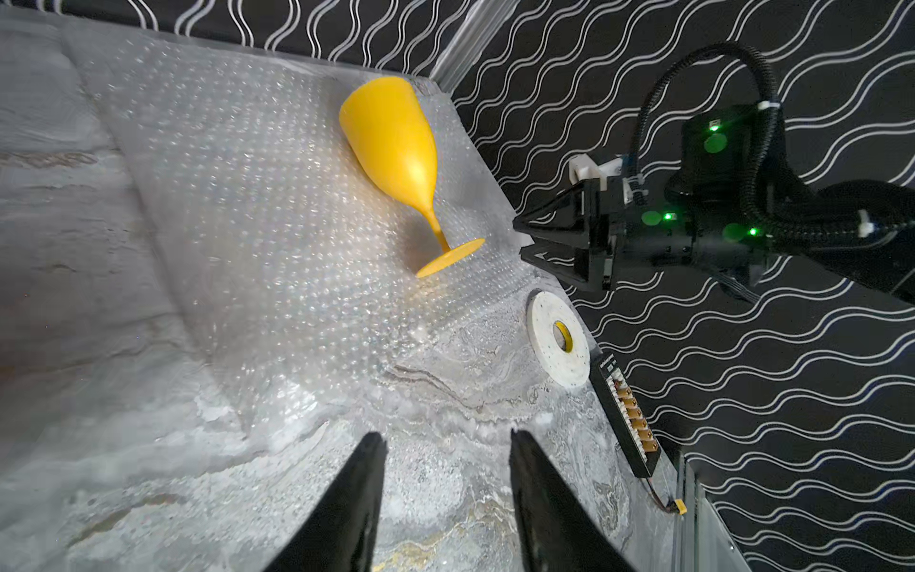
How far in front of the tool tip does the yellow goblet seen at 396,148 sit along the gripper's axis, ignoring sideways offset in meters? Answer: Approximately 0.264 metres
lateral offset of the yellow goblet seen at 396,148 from the gripper fingers in meters? Answer: Left 0.054 metres
In the camera on the hand, the yellow goblet seen at 396,148 is how much up or down from the gripper center line in meters? Answer: Up 0.050 metres
